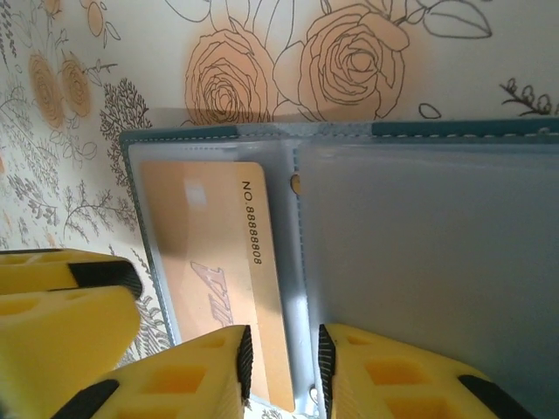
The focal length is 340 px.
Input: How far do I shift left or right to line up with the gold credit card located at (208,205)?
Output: 2.3 centimetres left.
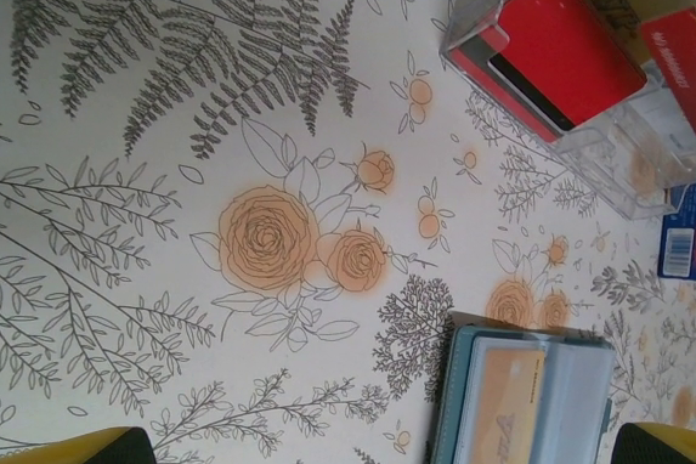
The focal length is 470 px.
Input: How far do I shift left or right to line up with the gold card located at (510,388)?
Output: 7.1 centimetres right.
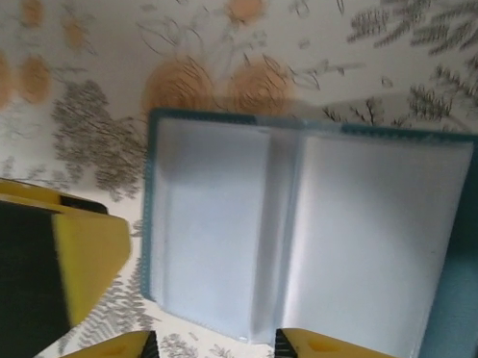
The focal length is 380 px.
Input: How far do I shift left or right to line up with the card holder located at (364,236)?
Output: 5.6 centimetres right.
